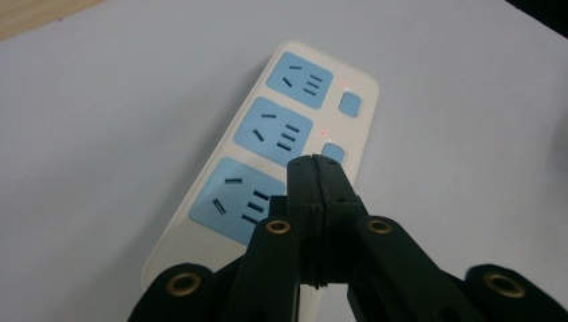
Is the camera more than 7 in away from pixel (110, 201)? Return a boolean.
false
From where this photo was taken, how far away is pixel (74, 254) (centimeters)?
13.2
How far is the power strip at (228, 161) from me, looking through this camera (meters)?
0.138
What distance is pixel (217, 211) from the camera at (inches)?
5.0
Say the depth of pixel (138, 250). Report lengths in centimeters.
14.0
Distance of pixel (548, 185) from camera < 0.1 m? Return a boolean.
false
